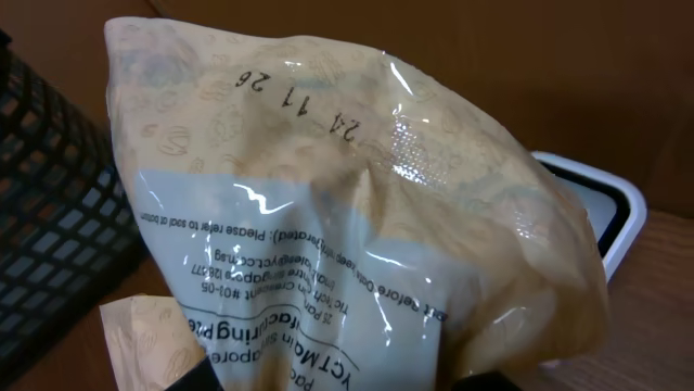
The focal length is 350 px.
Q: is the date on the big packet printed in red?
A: No, the date on the big packet is printed in black.
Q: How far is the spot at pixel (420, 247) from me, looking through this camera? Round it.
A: 0.07 meters.
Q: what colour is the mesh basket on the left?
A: The mesh basket is dark, close to black.
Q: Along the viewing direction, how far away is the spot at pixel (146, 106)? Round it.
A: 0.08 meters.
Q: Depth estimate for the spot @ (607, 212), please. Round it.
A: 0.21 meters.
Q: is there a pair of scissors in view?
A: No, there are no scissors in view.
